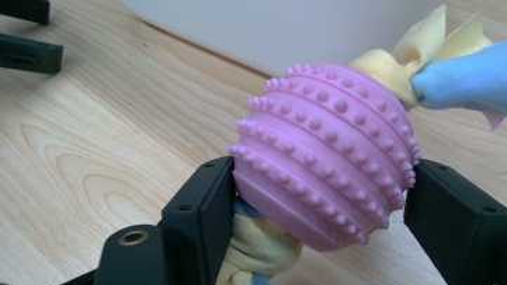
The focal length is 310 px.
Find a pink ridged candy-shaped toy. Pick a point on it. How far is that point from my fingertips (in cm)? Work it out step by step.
Where the fingertips would meet: pixel (321, 186), depth ~ 11.2 cm
Pink ridged candy-shaped toy: pixel (325, 152), depth ~ 7.7 cm
Ahead = object depth - fingertip depth = 7.7 - 11.2 = -3.5 cm
Right of the fingertips ~ -0.2 cm
Down from the fingertips ~ -1.1 cm
Total distance = sqrt(ahead**2 + right**2 + down**2) = sqrt((-3.5)**2 + (-0.2)**2 + (-1.1)**2) = 3.7 cm
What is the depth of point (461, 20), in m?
0.25
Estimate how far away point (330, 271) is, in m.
0.16
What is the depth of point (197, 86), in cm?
22.9
